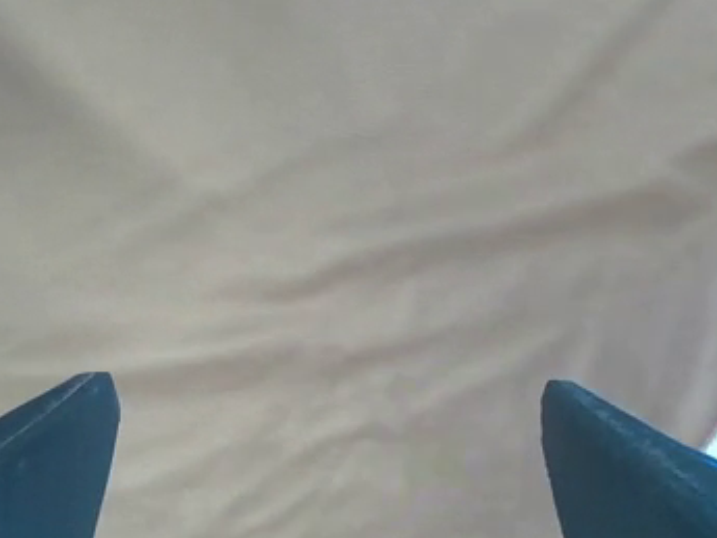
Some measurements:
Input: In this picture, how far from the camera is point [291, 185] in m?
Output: 0.249 meters
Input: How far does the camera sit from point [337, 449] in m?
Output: 0.297 meters
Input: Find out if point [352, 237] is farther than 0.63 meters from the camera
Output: Nope
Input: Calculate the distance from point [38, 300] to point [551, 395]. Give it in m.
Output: 0.142 meters
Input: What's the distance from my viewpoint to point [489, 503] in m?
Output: 0.356 meters
